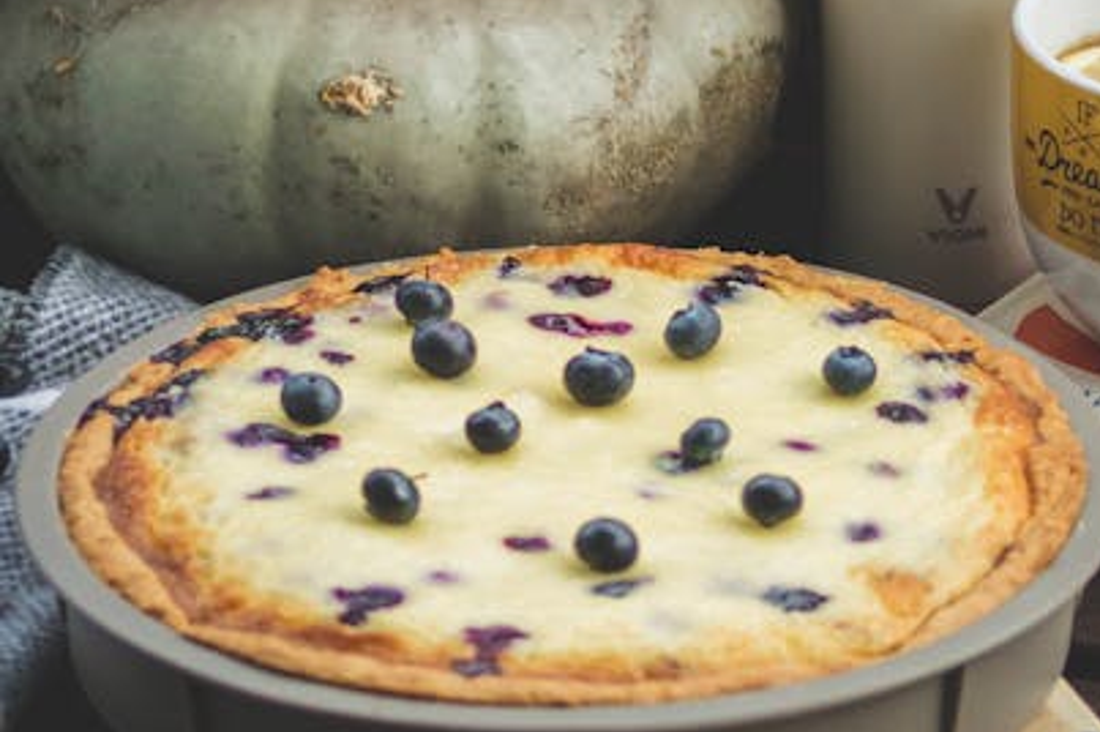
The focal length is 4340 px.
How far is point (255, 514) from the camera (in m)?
1.095
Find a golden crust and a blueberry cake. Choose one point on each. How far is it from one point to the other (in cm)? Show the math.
Golden crust: at (610, 662), depth ≈ 104.1 cm
Blueberry cake: at (577, 473), depth ≈ 111.7 cm
Gap in the image plane ≈ 4.0 cm
Depth gap = 111.7 − 104.1 = 7.6 cm
Total distance = √(gap in the image plane² + depth gap²) = √(4.0² + 7.6²) = 8.6 cm
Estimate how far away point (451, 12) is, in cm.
128.8
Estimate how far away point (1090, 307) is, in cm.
123.6
